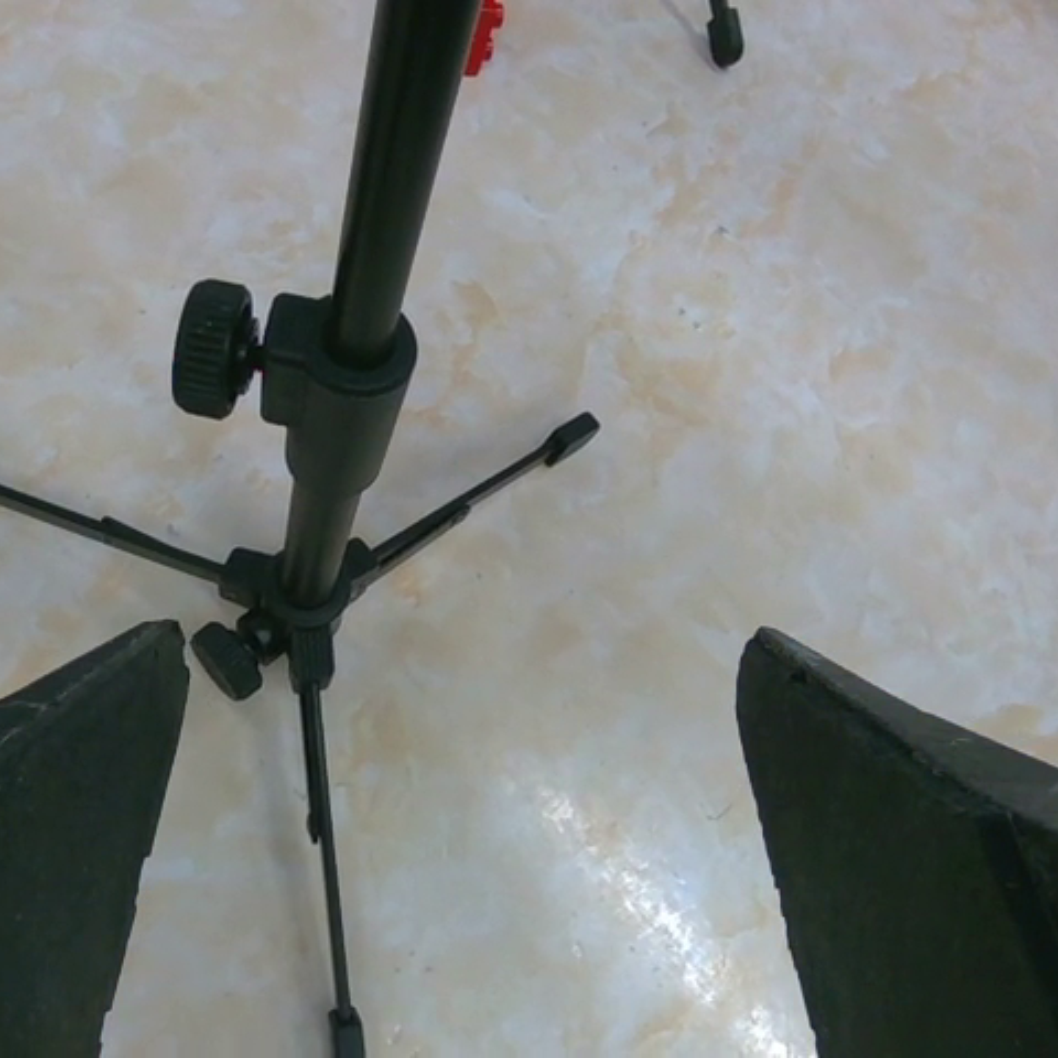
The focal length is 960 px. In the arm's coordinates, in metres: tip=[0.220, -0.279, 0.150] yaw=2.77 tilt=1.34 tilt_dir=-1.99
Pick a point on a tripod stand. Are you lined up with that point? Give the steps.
Tripod stand: at (329, 353)
Going straight down, the gripper lands at: (355, 808)
Error right in the picture: about -0.023 m
Error up in the picture: about 0.039 m
Picture right, in the arm's axes = (cos(yaw), sin(yaw)) = (cos(2.77), sin(2.77)) = (-0.932, 0.363)
Picture up, in the arm's axes = (-sin(yaw), cos(yaw)) = (-0.363, -0.932)
Move = error right * picture right + error up * picture up = -0.023 * (-0.932, 0.363) + 0.039 * (-0.363, -0.932) = (0.007, -0.045) m
Goal = tip + move = (0.220, -0.279) + (0.007, -0.045) = (0.227, -0.324) m
Distance to move = sqrt(0.007^2 + (-0.045)^2) = 0.046 m
Lined up (within 0.02 m)? 0.046 >= 0.02, so no
